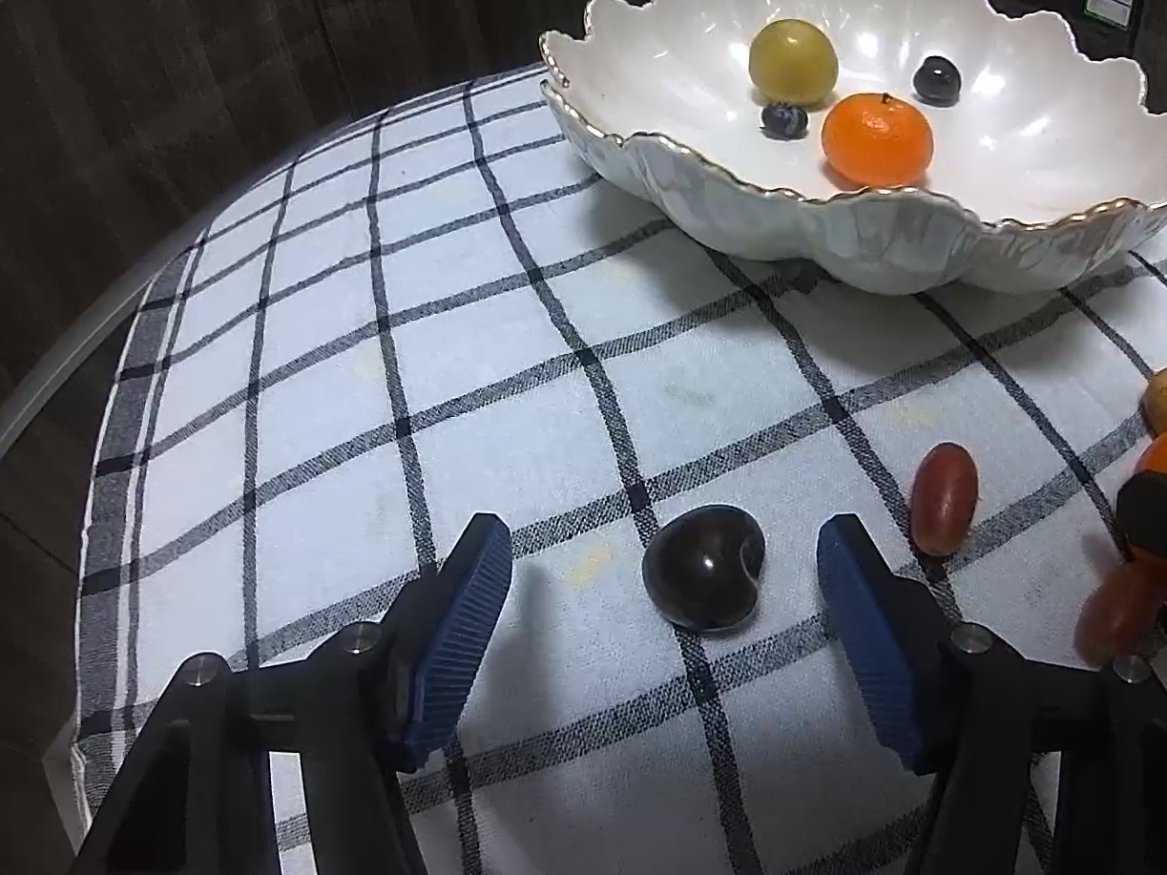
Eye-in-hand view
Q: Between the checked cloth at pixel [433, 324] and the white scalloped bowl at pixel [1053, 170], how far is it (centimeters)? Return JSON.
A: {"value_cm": 29.0}
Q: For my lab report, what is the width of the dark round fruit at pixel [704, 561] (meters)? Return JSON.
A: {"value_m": 0.026}
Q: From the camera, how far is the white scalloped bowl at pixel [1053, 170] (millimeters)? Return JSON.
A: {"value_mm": 228}
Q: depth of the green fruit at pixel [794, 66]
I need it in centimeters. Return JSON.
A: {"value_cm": 26.2}
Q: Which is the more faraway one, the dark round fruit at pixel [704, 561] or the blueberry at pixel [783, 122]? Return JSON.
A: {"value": "blueberry"}
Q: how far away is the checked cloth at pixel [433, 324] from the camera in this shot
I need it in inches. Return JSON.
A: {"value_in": 8.1}
